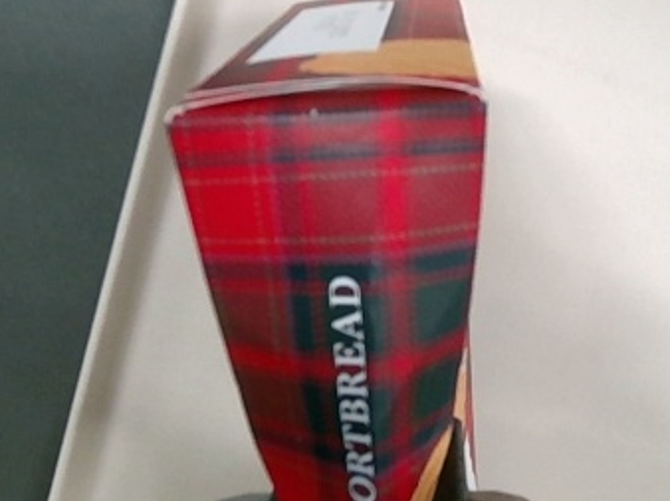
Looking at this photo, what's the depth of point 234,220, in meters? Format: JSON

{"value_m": 0.098}

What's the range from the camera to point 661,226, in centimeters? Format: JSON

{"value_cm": 23.9}

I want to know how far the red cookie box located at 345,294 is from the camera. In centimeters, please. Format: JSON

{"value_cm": 9.9}

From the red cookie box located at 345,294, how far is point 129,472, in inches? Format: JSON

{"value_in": 7.4}

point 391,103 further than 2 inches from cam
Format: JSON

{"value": true}

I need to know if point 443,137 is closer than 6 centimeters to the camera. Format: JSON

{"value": false}

